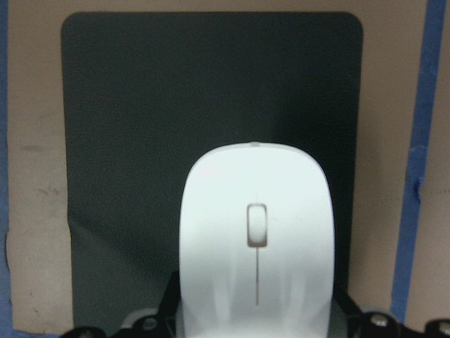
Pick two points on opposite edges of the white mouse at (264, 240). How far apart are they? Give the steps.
Physical span ≈ 5.8 cm
Opposite edges: (180, 240), (333, 240)
Apparent span = 333 - 180 = 153 px
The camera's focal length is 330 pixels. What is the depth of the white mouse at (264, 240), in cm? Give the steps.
Depth = focal length · physical span / apparent span = 330 · 5.8 / 153 = 12.5 cm
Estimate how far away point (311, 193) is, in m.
0.12
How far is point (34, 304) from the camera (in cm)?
20.3
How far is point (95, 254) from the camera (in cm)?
19.6
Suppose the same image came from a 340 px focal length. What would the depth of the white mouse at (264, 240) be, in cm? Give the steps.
Depth = focal length · physical span / apparent span = 340 · 5.8 / 153 = 12.9 cm
